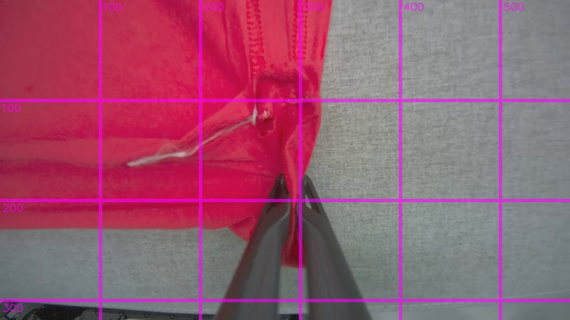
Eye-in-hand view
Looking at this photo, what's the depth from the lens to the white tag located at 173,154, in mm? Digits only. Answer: 101
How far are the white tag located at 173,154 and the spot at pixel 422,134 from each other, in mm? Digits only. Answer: 116
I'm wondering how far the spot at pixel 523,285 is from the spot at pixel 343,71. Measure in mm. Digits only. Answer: 145
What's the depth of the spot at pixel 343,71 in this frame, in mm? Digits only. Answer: 99
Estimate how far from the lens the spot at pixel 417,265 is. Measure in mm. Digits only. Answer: 107
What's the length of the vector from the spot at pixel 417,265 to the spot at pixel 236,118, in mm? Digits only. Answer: 113
